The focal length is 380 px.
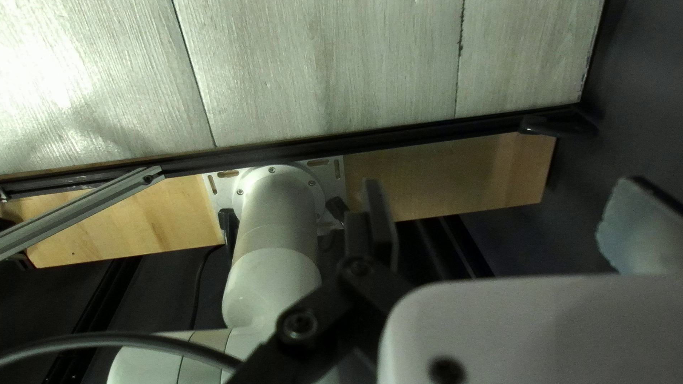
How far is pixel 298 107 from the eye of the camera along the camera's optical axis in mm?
467

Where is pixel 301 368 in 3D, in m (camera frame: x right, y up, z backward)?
(-0.009, -0.042, -0.092)

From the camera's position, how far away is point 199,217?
54.4 cm

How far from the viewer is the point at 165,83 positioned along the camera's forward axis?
437 mm

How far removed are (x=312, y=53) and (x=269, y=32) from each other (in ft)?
0.17

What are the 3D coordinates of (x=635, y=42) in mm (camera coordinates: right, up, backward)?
(319, 162, -419)

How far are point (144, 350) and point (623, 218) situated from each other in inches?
12.32

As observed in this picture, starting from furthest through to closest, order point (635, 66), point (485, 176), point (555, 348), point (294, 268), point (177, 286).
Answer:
point (177, 286)
point (485, 176)
point (635, 66)
point (294, 268)
point (555, 348)

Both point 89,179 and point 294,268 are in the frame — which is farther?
point 89,179

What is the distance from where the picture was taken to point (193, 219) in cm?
54.5

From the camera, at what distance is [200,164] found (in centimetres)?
48.3

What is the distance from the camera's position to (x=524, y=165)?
1.775ft

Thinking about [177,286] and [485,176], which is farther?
[177,286]

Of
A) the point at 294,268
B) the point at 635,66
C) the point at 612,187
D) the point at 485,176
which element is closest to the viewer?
the point at 294,268

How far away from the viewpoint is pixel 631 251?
136 mm

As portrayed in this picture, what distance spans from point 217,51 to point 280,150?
138 millimetres

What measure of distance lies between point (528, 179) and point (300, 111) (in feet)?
1.11

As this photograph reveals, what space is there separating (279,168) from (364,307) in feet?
1.33

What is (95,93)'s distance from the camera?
0.44 metres

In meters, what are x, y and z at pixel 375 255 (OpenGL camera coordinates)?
(0.010, -0.019, -0.113)

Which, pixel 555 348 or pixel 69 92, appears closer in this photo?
pixel 555 348

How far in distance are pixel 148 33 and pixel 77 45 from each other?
0.255 feet

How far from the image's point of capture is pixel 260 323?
1.017ft
